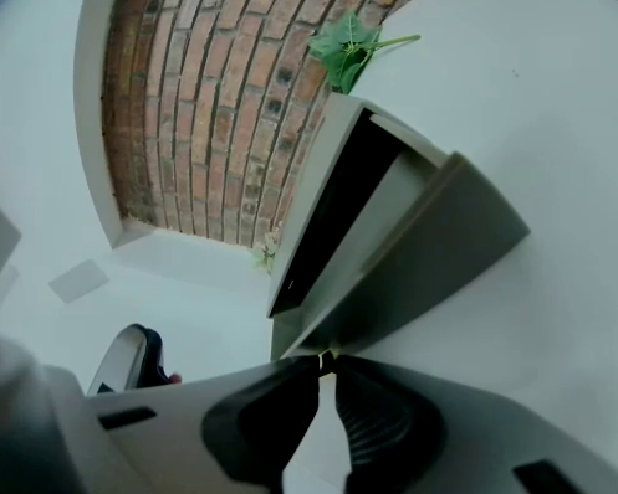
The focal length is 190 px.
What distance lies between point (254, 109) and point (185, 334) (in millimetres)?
738

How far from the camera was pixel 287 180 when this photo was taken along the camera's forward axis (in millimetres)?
554

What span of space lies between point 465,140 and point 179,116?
0.636 metres

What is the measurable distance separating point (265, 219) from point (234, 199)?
0.123 metres

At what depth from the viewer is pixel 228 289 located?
615mm

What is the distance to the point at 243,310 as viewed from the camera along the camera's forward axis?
2.160ft

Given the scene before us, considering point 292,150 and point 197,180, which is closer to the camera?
point 292,150

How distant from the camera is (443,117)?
0.088 m

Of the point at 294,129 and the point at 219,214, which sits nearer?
the point at 294,129

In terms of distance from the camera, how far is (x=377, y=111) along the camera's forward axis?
0.250 feet

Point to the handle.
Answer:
(322, 356)

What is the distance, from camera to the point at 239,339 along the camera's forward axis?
2.054 feet

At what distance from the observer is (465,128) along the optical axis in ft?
0.236

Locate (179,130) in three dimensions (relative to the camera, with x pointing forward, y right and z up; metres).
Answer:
(0.444, -0.369, 0.332)

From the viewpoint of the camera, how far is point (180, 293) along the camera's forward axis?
607mm

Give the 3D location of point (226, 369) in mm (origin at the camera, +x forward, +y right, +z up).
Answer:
(550, -291, -413)

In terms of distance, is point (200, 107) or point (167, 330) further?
point (167, 330)

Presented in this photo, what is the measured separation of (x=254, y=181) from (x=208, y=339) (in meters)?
0.562
